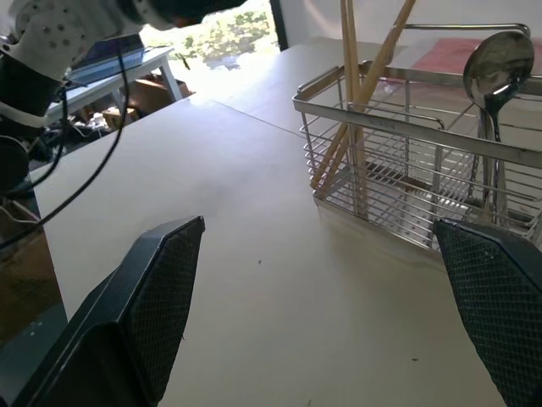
So how far is the metal spoon at (500, 59) from the surface at (523, 273) in cm? Reply in plain English. The straight-line distance between the metal spoon at (500, 59) and the surface at (523, 273) is 23.7 centimetres.
is the camera less than 20 centimetres away from the surface at (347, 64)
Return a boolean. False
Measure how far the surface at (340, 247) and the surface at (24, 117) are from each other. (in cm) Reply in plain English. The surface at (24, 117) lies at a distance from the surface at (340, 247) of about 31.9 centimetres.
Measure the straight-line distance from the surface at (312, 221) to the surface at (347, 64). (in cm) Reply in plain English. The distance from the surface at (312, 221) to the surface at (347, 64) is 16.8 centimetres.
So how far away from us is the metal spoon at (500, 59) in this picture in cm? Reply in plain English. The range from the camera to the metal spoon at (500, 59) is 23.5 centimetres.
Between the surface at (223, 222) and the surface at (152, 275), what's the distance in cm? Reply in plain English. The distance separating the surface at (223, 222) and the surface at (152, 275) is roughly 34.9 centimetres.
Say which is more distant from the camera: the surface at (340, 247) or the surface at (523, 273). Reply in plain English. Comparing how far the surface at (340, 247) and the surface at (523, 273) are from the camera, the farther is the surface at (340, 247).
Determine whether the surface at (24, 117) is positioned farther from the camera than the surface at (312, 221). Return a boolean. False
